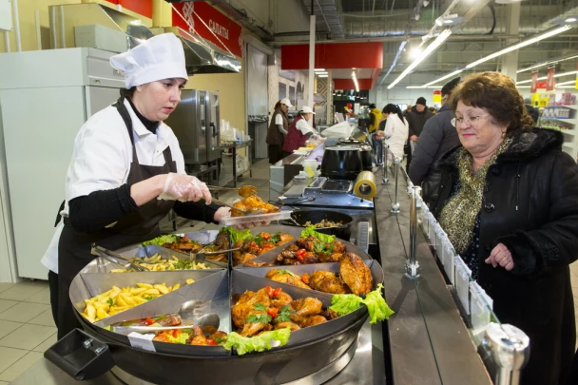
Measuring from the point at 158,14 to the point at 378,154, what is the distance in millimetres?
3934

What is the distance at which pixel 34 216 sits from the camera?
437 centimetres

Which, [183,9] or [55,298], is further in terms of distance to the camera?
[183,9]

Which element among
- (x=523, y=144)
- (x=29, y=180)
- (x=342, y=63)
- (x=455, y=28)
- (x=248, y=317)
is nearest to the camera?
(x=248, y=317)

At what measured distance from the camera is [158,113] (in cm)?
197

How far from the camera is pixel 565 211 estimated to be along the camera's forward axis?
1783 mm

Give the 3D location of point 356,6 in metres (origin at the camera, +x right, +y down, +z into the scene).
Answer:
(2.33, -6.47, 14.94)

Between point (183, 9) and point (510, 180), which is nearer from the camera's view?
point (510, 180)

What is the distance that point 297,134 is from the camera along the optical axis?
8722 millimetres

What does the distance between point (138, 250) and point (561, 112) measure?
37.8ft

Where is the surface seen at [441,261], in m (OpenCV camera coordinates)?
(0.49, 0.22, 1.37)

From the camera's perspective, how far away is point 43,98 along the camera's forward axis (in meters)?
4.14

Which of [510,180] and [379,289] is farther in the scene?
[510,180]

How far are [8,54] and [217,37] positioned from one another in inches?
202

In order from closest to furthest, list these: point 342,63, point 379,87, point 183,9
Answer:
point 183,9 < point 342,63 < point 379,87

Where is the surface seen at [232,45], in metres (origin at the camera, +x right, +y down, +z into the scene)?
(-1.34, -3.50, 10.23)

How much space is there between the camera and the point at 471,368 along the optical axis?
0.95 metres

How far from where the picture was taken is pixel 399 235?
80.3 inches

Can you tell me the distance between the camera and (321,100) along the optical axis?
19.2m

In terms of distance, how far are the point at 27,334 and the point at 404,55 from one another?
19.6 metres

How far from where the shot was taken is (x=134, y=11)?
240 inches

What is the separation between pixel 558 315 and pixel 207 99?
6224 mm

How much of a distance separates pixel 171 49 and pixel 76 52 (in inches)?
100
